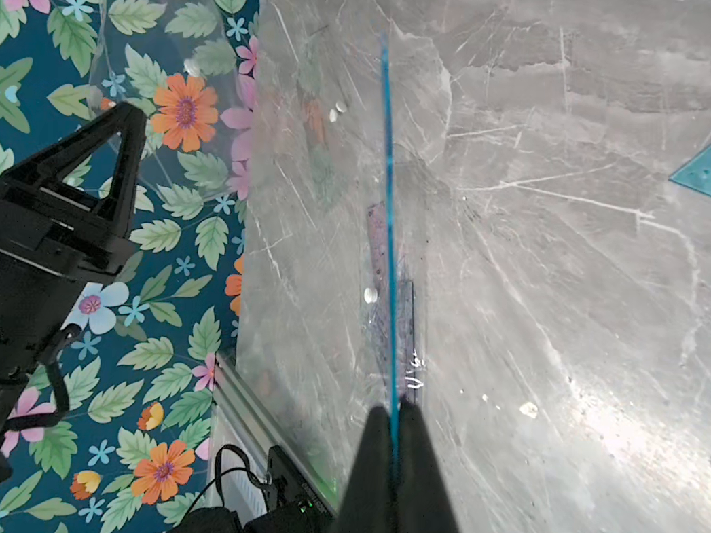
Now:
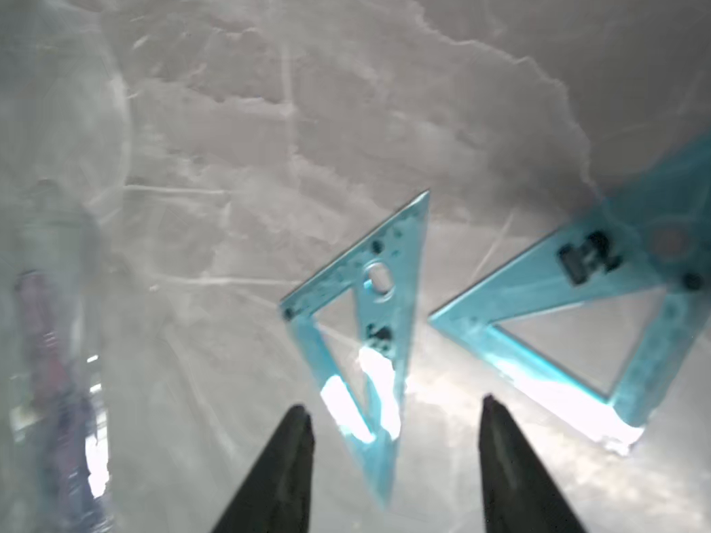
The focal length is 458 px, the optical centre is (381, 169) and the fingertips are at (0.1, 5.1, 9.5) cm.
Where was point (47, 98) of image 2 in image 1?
[395, 93]
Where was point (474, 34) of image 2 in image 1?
out of view
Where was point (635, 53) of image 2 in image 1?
out of view
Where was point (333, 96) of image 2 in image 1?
[596, 50]
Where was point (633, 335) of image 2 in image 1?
out of view
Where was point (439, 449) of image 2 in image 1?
[682, 270]
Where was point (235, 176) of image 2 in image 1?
[525, 114]
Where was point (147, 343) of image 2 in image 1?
[458, 235]
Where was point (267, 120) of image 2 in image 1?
[548, 75]
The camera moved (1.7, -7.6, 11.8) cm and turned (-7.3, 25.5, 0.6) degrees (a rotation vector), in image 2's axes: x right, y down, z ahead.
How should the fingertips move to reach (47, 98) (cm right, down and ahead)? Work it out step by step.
Match in image 1: (395, 93)
Lens distortion: small
Without the rotation = (395, 93) rotated by (7.3, -25.5, -0.6) degrees = (175, 21)
Shift in x = 175 - 47 = 128 px
Pixels from centre = 175 - 381 = -206 px
Depth = (focal length · move right - pixels from centre · move ahead) / shift = (458 · 1.7 - (-206) · 11.8) / 128 = (778.6 - (-2430.8)) / 128 = 3209.4 / 128 = 25.1 cm
Right of the camera ≈ -18.5 cm
Down from the camera ≈ -3.7 cm
From the fingertips = (right, down, depth) - fingertips = (-18.5, -3.7, 25.1) - (0.1, 5.1, 9.5) = (-18.6, -8.8, 15.6) cm
Between the fingers? no
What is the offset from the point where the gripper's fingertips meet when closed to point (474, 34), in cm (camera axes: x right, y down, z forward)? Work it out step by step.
Match in image 1: out of view, so can't triangulate
Depth by eye ≈ 14.1 cm
Right of the camera ≈ 2.8 cm
Down from the camera ≈ -3.9 cm
From the fingertips = (right, down, depth) - fingertips = (2.8, -3.9, 14.1) - (0.1, 5.1, 9.5) = (2.7, -9.0, 4.6) cm
Between the fingers? no
